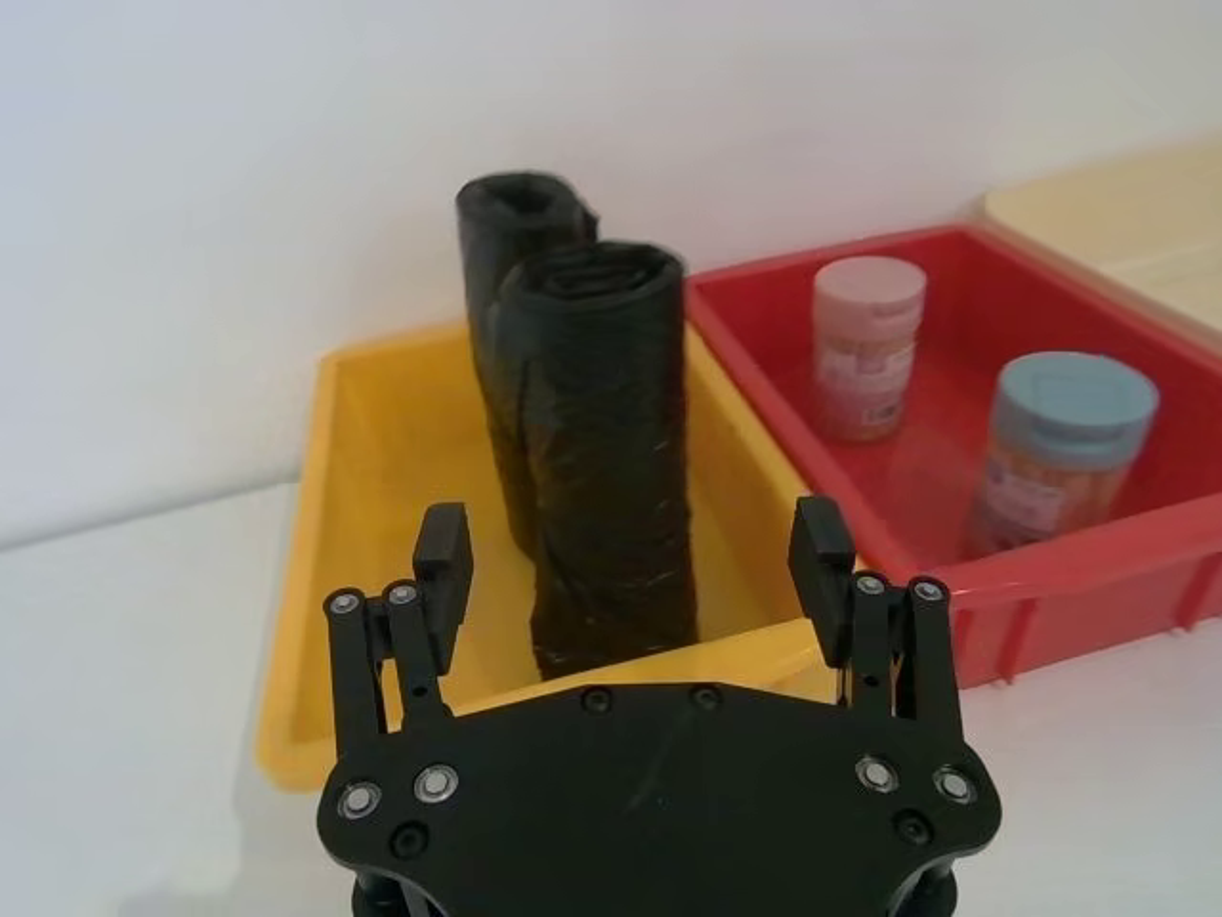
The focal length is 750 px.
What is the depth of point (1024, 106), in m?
0.437
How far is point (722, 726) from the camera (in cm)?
10.9
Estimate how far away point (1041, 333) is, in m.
0.392
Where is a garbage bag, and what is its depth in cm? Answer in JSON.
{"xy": [587, 316], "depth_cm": 18.6}
